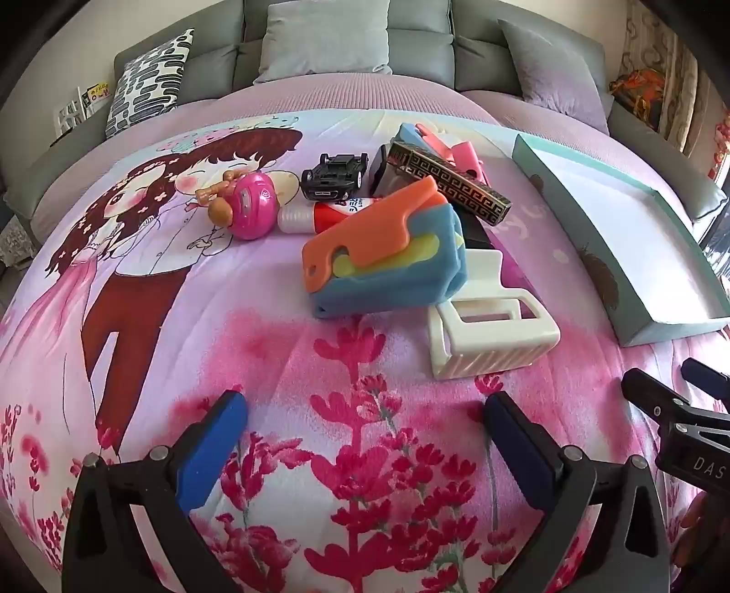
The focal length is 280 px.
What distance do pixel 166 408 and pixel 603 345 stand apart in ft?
0.77

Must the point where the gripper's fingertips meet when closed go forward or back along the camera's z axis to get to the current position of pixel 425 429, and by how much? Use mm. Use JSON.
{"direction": "back", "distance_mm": 31}

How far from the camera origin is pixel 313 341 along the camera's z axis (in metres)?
0.12

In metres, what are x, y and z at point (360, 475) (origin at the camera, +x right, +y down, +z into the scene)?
(-0.001, 0.058, 0.089)

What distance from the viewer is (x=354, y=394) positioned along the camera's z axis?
10.8 cm

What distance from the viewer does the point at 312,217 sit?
0.508 feet

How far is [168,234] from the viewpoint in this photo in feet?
0.56

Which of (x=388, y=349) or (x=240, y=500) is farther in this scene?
(x=388, y=349)

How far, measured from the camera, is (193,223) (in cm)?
17.7

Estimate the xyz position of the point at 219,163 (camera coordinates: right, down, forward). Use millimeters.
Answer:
(-144, -151, 224)

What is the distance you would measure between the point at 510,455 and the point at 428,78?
1041 millimetres

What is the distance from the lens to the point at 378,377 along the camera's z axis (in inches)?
4.44

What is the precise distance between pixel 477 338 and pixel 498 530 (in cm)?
7.6

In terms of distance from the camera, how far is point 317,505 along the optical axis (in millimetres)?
82

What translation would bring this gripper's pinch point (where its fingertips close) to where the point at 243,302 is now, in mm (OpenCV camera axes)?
(-61, -41, 3)

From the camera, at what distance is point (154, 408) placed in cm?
9.9

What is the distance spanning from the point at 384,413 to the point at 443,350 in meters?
0.03

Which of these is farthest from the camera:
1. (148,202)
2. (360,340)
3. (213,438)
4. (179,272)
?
(148,202)

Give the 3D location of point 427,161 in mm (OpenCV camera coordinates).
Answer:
(38, -90, 144)

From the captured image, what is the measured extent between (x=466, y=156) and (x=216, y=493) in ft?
0.74

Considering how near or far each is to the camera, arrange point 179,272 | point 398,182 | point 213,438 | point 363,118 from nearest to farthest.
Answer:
1. point 213,438
2. point 179,272
3. point 398,182
4. point 363,118

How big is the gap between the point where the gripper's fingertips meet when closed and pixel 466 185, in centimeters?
12.1

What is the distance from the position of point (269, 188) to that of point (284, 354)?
0.10 meters

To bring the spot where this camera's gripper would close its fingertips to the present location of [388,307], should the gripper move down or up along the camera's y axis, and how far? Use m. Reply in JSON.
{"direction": "up", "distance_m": 0.037}

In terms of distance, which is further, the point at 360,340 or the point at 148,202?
the point at 148,202

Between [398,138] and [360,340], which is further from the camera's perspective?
[398,138]

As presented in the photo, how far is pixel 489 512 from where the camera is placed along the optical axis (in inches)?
3.06
